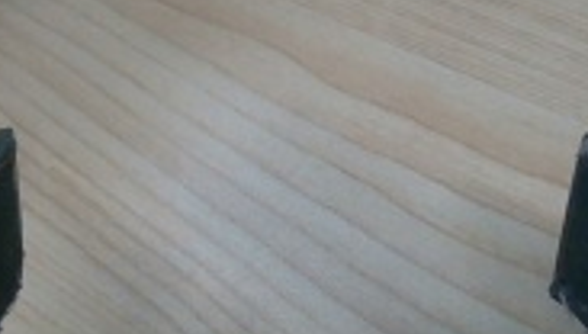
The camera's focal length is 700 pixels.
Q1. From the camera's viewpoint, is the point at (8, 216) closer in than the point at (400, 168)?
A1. Yes.

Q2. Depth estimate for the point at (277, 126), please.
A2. Approximately 6.2 inches.

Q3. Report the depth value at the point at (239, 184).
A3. Approximately 5.8 inches.

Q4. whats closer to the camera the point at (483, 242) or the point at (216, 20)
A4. The point at (483, 242).

